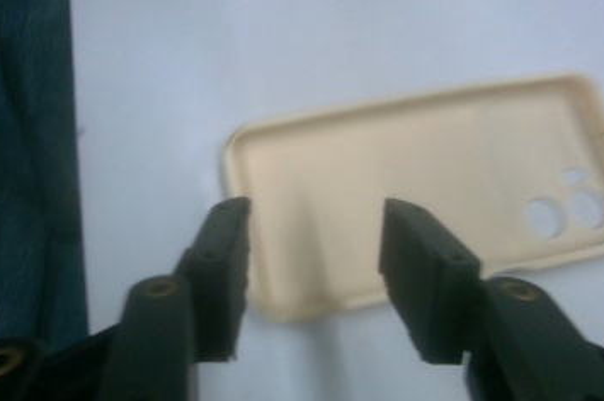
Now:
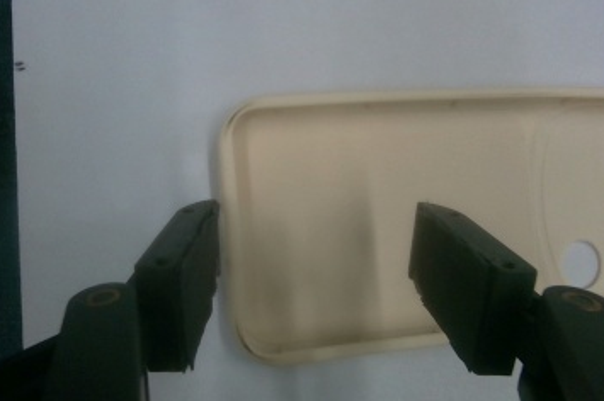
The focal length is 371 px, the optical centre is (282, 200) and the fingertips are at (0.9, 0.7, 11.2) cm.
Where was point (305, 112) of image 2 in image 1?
[287, 130]
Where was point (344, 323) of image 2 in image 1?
[340, 288]
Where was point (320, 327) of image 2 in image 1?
[320, 292]
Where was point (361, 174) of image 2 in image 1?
[338, 174]
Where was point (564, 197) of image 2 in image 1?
[512, 167]
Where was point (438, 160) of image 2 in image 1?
[397, 154]
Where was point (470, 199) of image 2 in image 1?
[430, 181]
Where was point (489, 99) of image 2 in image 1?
[430, 100]
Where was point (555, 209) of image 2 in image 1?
[507, 177]
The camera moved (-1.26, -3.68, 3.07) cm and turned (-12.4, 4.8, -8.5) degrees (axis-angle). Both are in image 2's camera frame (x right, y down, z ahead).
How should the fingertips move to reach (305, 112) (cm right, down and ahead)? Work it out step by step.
Match in image 1: (287, 130)
Lens distortion: small
Without the rotation = (287, 130) rotated by (12.4, -4.8, 8.5) degrees = (272, 41)
Shift in y = 41 − 112 = -71 px
Pixels from centre = 41 − 200 = -159 px
Depth = (focal length × move down − pixels from centre × move ahead) / shift = (371 × (-3.68) − (-159) × 3.07) / (-71) = (-1365.28 − (-488.13)) / (-71) = -877.15 / (-71) = 12.4 cm
Right of the camera = (x − centre x) × depth / focal length = (305 − 282) × 12.4 / 371 = 0.8 cm
Down from the camera = (y − centre y) × depth / focal length = (112 − 200) × 12.4 / 371 = -2.9 cm
From the fingertips = (right, down, depth) − fingertips = (0.8, -2.9, 12.4) − (0.9, 0.7, 11.2) = (-0.1, -3.6, 1.2) cm
Between the fingers? no
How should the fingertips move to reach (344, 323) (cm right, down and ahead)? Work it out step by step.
Match in image 1: (340, 288)
Lens distortion: small
Without the rotation = (340, 288) rotated by (12.4, -4.8, 8.5) degrees = (300, 211)
Shift in y = 211 − 323 = -112 px
Pixels from centre = 211 − 200 = 11 px
Depth = (focal length × move down − pixels from centre × move ahead) / shift = (371 × (-3.68) − 11 × 3.07) / (-112) = (-1365.28 − 33.77) / (-112) = -1399.05 / (-112) = 12.5 cm
Right of the camera = (x − centre x) × depth / focal length = (344 − 282) × 12.5 / 371 = 2.1 cm
Down from the camera = (y − centre y) × depth / focal length = (323 − 200) × 12.5 / 371 = 4.1 cm
From the fingertips = (right, down, depth) − fingertips = (2.1, 4.1, 12.5) − (0.9, 0.7, 11.2) = (1.2, 3.4, 1.3) cm
Between the fingers? no
